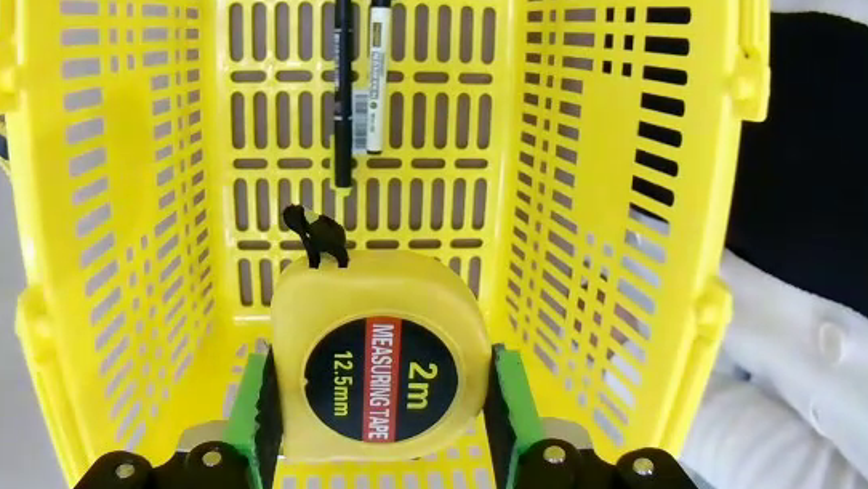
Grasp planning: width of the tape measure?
4.9 centimetres, roughly.
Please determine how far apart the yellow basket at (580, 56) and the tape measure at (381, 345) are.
Best guess: 20.4 centimetres.
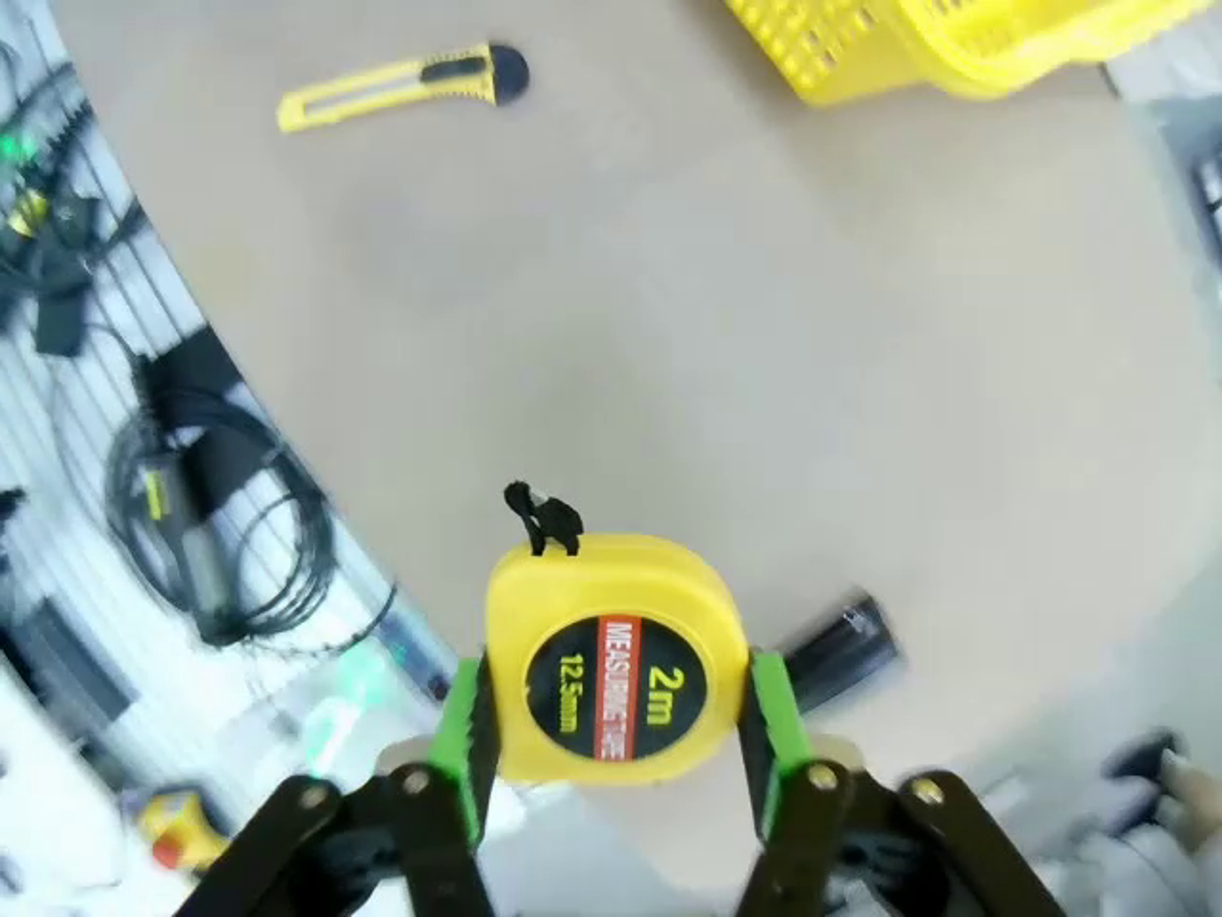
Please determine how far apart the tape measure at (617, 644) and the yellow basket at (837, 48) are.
Best guess: 26.1 centimetres.
